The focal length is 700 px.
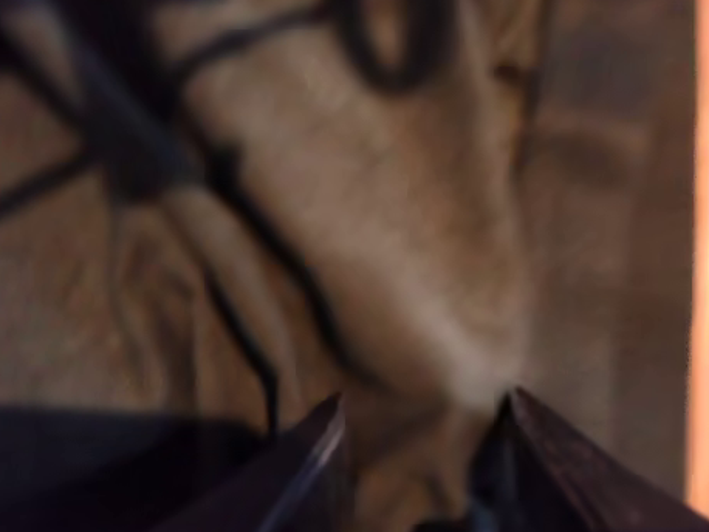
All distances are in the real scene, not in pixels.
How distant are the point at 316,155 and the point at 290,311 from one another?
34 millimetres

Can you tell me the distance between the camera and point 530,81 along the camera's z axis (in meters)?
0.165

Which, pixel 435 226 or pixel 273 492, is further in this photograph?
pixel 435 226

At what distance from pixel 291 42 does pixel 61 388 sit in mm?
86

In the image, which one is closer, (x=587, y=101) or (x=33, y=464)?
(x=33, y=464)

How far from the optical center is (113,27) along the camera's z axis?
150 mm

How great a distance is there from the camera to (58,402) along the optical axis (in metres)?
0.142

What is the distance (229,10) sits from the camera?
15.3cm

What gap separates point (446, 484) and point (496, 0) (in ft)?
0.365

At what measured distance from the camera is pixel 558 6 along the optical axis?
6.54 inches

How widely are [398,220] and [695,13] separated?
0.094 m

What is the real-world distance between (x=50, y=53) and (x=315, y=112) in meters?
0.054

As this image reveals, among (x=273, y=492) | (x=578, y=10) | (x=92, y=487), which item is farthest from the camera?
(x=578, y=10)

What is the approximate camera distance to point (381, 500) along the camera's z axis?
146 millimetres

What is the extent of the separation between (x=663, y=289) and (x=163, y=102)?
121 millimetres

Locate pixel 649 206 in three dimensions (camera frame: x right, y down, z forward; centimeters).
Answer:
(7.1, -1.4, 16.5)

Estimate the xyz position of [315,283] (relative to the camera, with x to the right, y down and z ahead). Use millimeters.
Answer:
(-8, 4, 149)

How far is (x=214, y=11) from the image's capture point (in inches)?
6.00

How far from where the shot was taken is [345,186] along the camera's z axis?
0.152m

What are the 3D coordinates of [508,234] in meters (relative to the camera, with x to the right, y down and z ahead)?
(0.036, -0.007, 0.159)

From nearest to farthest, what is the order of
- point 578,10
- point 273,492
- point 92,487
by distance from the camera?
point 273,492 < point 92,487 < point 578,10

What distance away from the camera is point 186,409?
14.4 centimetres

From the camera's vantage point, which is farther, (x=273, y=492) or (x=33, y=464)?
(x=33, y=464)
